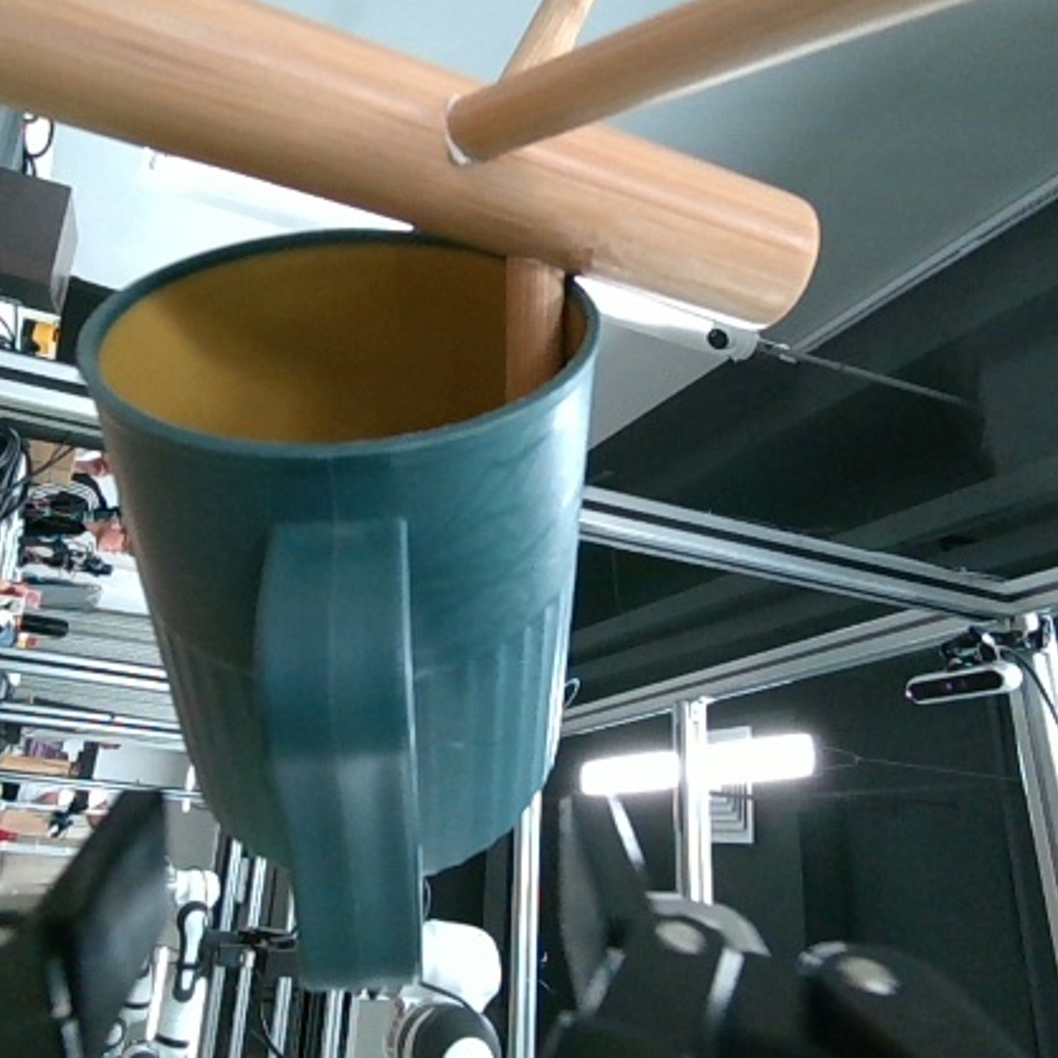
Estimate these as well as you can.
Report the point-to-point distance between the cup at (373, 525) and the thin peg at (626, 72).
67 millimeters
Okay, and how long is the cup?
114 millimeters
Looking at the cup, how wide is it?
67 millimeters
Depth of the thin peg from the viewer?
127 millimeters
